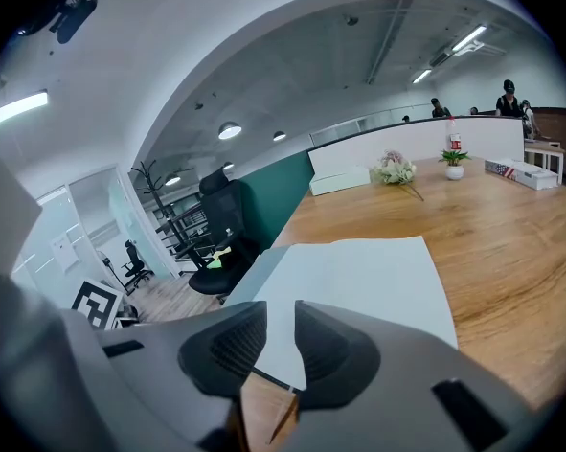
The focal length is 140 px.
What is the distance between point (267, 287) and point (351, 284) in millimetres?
117

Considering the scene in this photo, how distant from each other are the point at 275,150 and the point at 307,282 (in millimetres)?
6105

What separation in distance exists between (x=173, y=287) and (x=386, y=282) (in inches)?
113.10

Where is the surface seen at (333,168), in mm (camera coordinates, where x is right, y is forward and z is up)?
(300, 805, 344)

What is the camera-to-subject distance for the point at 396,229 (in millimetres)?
218

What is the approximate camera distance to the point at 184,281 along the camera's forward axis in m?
2.09

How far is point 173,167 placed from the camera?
3.70 metres

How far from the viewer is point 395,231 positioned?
0.711ft

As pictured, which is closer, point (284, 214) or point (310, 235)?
point (310, 235)

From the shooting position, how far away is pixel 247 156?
17.769ft

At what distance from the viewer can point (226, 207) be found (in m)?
1.15

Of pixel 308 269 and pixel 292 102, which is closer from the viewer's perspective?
pixel 308 269

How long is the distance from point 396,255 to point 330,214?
0.748 ft

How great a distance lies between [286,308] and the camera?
156mm

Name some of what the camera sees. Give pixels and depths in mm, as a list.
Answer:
- white page (354,283): 153 mm

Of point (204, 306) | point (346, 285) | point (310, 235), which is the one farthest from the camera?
point (204, 306)

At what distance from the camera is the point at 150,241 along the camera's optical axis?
202.6 cm

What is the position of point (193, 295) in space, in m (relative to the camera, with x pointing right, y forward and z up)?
(-1.176, 1.613, -0.911)
